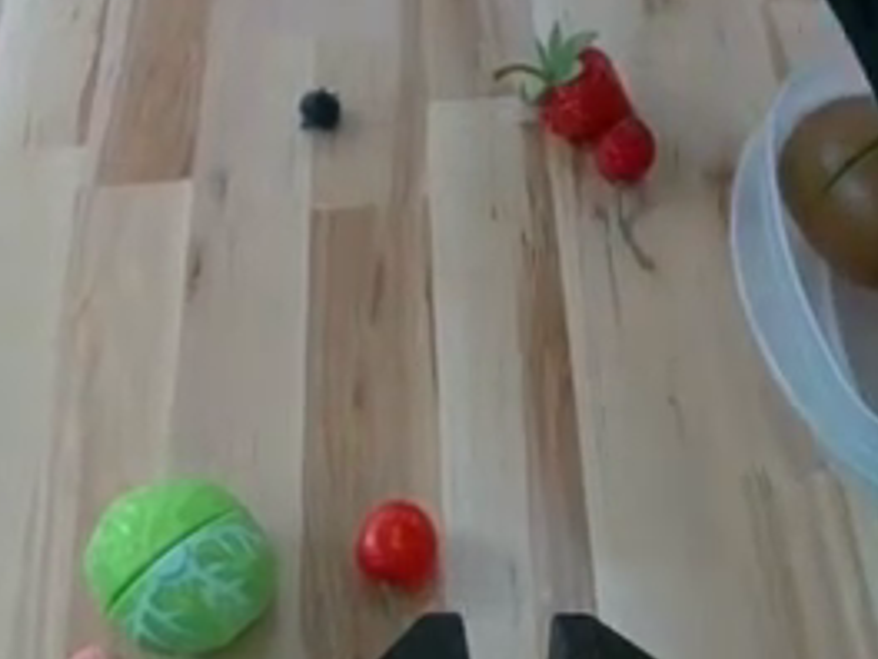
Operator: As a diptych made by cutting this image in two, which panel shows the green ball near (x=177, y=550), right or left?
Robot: left
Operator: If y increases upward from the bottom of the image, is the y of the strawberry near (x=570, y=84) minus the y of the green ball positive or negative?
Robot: positive
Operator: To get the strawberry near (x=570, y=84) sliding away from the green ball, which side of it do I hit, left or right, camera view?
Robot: left
